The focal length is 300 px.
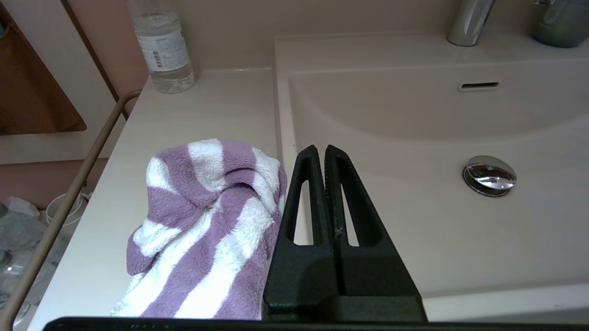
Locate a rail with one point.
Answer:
(69,202)

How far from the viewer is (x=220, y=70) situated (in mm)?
523

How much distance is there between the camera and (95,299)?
10.13 inches

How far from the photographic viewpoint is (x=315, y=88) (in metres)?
0.429

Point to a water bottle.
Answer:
(160, 45)

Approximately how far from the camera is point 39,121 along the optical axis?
52.7 cm

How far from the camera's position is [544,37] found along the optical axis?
0.462 metres

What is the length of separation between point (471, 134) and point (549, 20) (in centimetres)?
20.7

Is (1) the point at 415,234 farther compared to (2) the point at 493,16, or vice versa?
(2) the point at 493,16

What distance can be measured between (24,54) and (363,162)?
1.752 feet

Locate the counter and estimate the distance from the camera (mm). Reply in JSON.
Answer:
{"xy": [207, 105], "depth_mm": 454}

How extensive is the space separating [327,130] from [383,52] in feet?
0.489

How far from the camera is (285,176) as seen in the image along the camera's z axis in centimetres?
27.5

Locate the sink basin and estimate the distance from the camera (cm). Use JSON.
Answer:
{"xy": [414, 124], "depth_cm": 45.6}

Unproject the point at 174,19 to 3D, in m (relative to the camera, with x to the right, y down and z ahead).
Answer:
(-0.171, -0.211, 0.416)

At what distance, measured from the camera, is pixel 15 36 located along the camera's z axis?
429 mm

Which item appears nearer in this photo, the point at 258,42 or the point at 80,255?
the point at 80,255

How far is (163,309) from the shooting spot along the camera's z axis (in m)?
0.206

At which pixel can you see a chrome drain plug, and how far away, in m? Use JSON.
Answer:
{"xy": [489, 175], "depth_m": 0.406}

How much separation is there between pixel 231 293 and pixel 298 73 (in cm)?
31.3

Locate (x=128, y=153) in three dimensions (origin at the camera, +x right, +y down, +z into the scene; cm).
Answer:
(-21.5, -2.1, 38.1)
